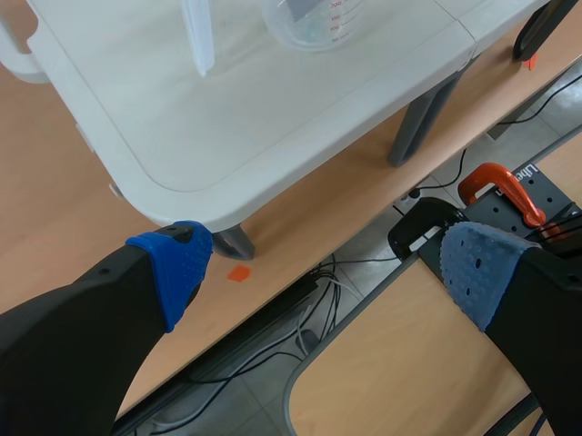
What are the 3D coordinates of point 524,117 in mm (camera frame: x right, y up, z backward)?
(864, 404, -1329)

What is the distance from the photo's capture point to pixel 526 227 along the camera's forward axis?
0.428 metres

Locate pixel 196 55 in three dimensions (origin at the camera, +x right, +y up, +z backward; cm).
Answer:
(-6.7, 11.7, -24.5)

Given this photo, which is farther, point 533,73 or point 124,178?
point 533,73

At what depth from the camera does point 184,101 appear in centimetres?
25.7

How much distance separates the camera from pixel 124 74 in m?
0.263

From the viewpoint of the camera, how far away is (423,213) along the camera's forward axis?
46.0 cm

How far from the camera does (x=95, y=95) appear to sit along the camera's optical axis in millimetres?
258

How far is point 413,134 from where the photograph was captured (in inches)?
15.23

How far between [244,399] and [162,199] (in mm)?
1004

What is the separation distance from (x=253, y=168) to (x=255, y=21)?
0.402 feet

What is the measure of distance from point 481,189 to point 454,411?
0.942 ft

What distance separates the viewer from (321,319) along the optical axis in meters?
1.104

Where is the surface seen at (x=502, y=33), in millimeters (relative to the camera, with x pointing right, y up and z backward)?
(163, 150, -277)

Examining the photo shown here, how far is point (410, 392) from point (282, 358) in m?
0.746

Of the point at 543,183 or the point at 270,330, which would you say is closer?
the point at 543,183

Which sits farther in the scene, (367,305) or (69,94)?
(367,305)

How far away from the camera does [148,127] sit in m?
0.251

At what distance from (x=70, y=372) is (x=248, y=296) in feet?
1.251

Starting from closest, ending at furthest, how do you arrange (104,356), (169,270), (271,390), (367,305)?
1. (104,356)
2. (169,270)
3. (367,305)
4. (271,390)

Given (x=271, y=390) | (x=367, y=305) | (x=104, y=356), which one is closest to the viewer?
(x=104, y=356)

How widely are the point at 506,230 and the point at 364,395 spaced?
25.9 centimetres

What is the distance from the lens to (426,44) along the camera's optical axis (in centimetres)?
26.2
